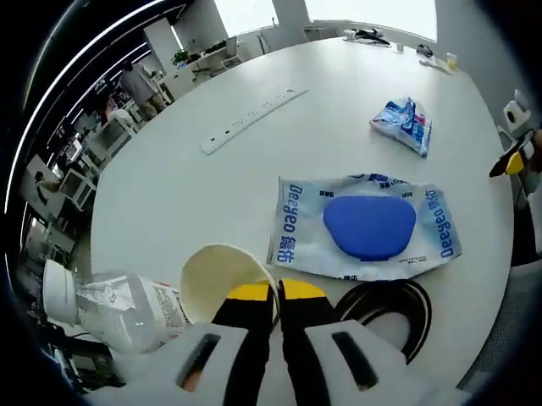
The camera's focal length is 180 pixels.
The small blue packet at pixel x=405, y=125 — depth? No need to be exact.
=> 213 millimetres
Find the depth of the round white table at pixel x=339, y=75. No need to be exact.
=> 407 millimetres
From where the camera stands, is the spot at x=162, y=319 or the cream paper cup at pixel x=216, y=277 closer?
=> the spot at x=162, y=319
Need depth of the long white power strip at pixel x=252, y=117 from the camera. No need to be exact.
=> 348 millimetres
